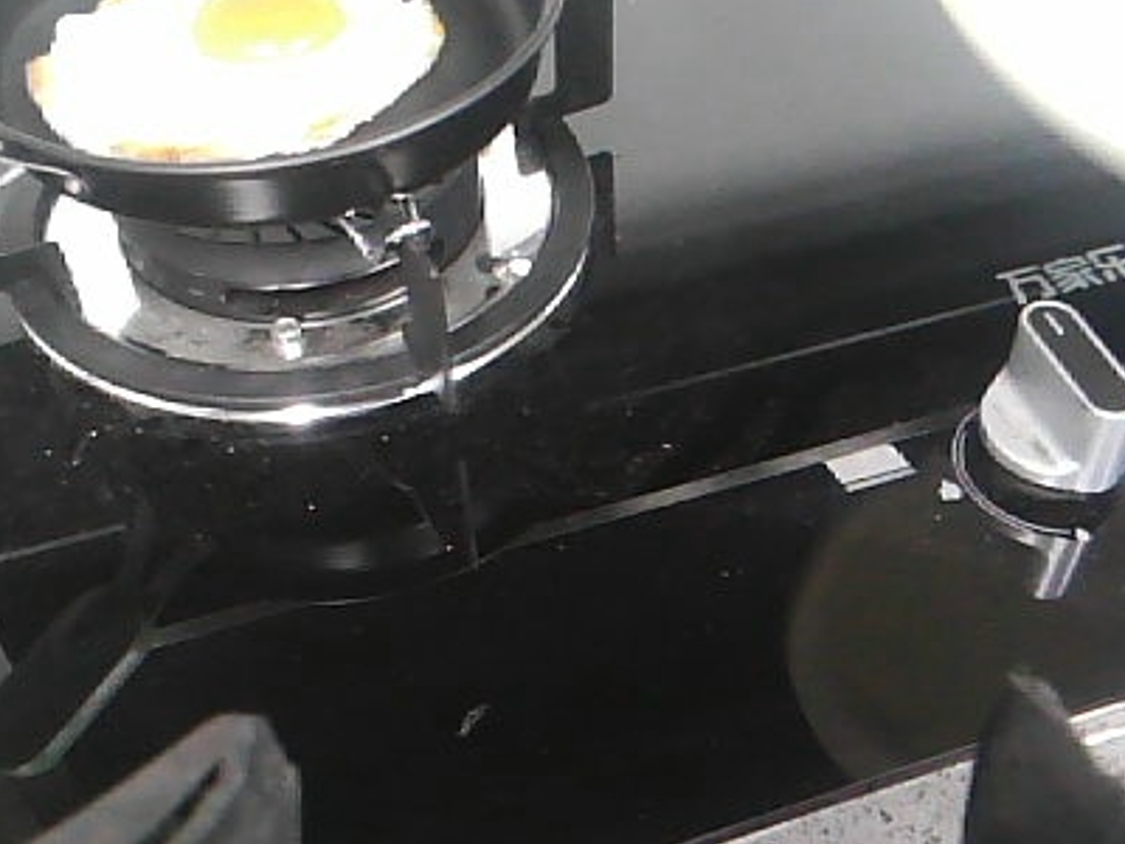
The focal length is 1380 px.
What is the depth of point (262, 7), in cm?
38.1
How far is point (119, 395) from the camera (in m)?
0.376
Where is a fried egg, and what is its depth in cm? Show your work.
Pixel: (251, 60)
Endpoints: (29, 70), (436, 56)
Span in the image = √((436 − 29)² + (70 − 56)²) = 407 px
True span ≈ 10.7 cm
Distance from the camera = focal length × true span ÷ span in the image = 1380 × 10.7 ÷ 407 = 36.3 cm
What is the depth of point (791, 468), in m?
0.370
